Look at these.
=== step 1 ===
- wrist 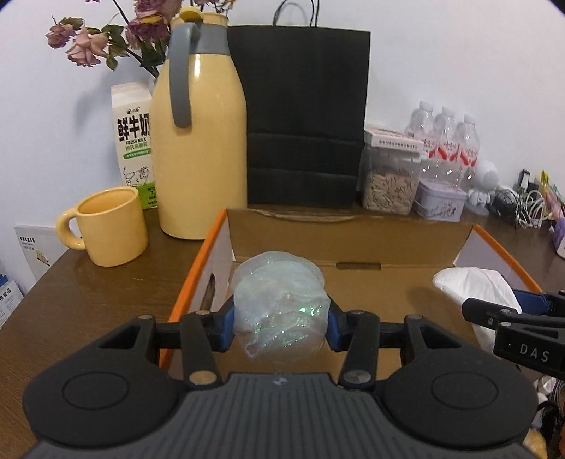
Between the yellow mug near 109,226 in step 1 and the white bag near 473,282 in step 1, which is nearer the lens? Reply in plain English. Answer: The white bag is closer to the camera.
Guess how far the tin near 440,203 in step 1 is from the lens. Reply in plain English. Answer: Maybe 44.0 centimetres.
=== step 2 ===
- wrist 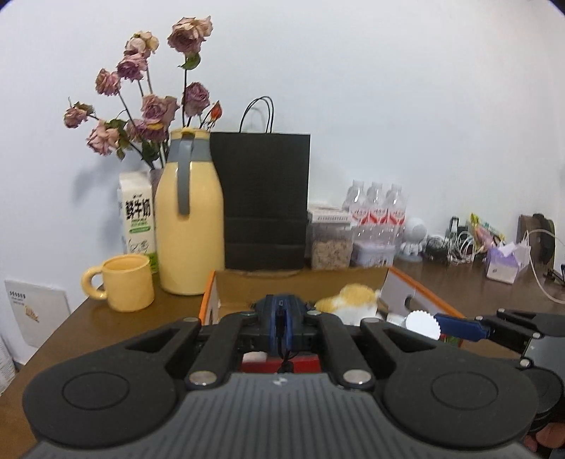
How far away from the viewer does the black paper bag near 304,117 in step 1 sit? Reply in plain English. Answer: About 40.6 centimetres from the camera.
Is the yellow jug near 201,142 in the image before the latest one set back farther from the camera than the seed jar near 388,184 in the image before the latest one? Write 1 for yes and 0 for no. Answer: 0
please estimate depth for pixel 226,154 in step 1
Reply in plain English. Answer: I'd say 32.0 centimetres.
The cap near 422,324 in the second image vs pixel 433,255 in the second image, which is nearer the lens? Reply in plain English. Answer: The cap near 422,324 in the second image sits closer.
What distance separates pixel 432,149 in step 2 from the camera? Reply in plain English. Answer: It's about 72.6 centimetres away.
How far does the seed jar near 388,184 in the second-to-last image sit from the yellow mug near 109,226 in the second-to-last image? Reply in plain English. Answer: Around 44.0 centimetres.
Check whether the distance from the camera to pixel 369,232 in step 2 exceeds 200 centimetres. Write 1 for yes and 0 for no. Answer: 0
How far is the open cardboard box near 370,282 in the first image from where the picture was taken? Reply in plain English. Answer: Roughly 28.9 centimetres.
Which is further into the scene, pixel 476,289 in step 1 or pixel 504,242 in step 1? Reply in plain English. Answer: Pixel 504,242 in step 1 is deeper.
